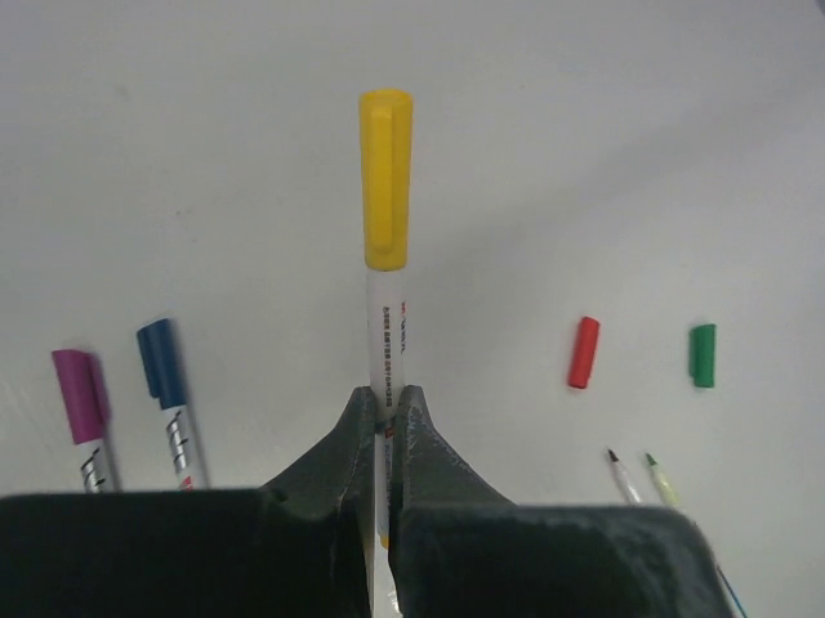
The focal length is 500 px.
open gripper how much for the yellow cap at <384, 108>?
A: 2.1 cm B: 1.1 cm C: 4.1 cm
B: 1.1 cm
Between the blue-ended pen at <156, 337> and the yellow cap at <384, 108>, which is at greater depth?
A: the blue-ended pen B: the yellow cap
A: the blue-ended pen
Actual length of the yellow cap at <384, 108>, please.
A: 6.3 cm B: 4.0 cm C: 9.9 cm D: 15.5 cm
B: 4.0 cm
